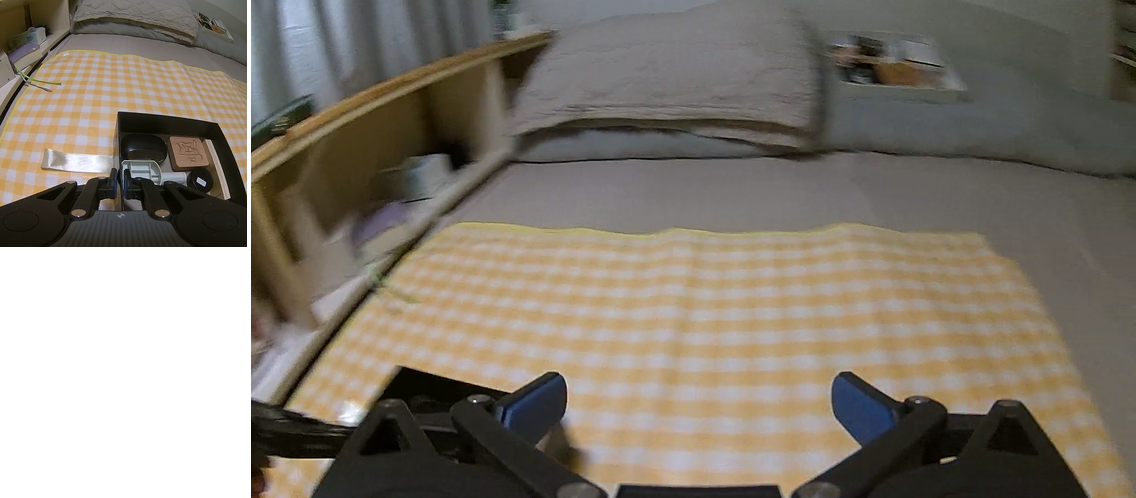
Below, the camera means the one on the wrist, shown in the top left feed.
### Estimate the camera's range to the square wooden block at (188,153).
~233 millimetres

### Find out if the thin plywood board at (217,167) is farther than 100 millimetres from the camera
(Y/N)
Y

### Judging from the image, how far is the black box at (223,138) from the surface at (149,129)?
~143 millimetres

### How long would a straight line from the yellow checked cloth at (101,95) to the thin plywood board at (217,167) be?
~291 millimetres

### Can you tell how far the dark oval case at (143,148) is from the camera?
~213 millimetres

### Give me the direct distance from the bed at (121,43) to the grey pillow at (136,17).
~222 millimetres

